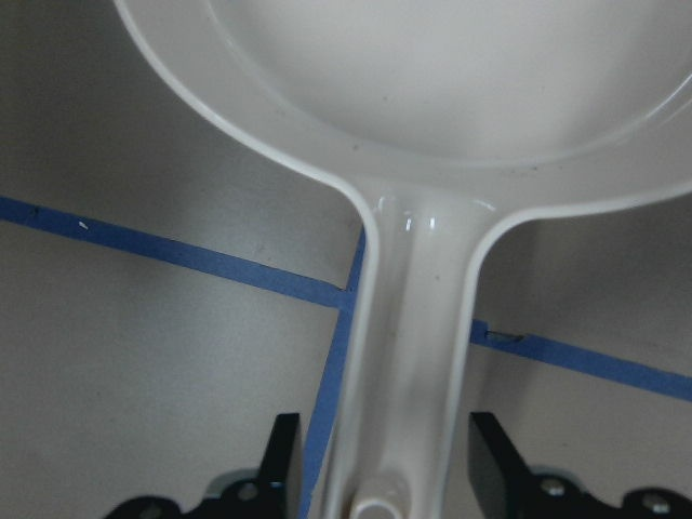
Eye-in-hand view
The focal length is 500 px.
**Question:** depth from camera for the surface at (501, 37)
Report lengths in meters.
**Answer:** 0.179

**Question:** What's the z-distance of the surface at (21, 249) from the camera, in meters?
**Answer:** 0.211

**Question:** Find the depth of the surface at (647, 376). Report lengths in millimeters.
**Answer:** 199

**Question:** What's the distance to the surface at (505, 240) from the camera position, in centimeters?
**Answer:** 19.4

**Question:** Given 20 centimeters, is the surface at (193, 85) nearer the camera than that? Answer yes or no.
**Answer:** Yes

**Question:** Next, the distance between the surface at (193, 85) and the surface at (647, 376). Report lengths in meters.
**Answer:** 0.197

